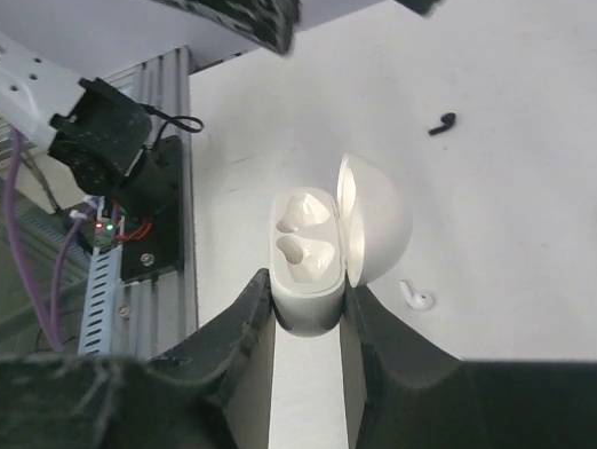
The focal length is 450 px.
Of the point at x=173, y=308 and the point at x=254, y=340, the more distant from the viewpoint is the point at x=173, y=308.
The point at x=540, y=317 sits 32.1 centimetres from the camera.
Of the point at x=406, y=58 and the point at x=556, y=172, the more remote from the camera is the point at x=406, y=58.
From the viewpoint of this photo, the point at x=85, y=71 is 71.7 centimetres away.
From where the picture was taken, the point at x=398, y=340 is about 8.8 centimetres away.
